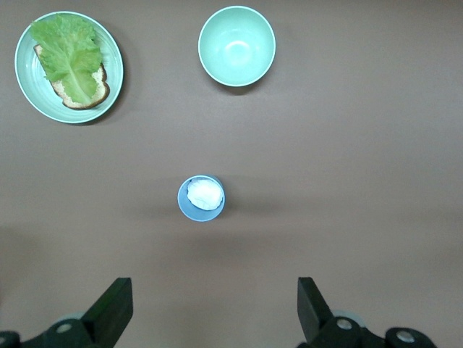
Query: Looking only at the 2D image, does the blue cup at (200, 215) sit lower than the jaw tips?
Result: No.
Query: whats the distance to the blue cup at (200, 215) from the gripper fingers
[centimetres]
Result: I estimate 39 cm.
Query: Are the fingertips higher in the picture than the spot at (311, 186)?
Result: No.
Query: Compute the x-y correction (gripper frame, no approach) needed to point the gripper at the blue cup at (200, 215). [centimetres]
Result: It's 6 cm left and 5 cm down in the gripper's frame.
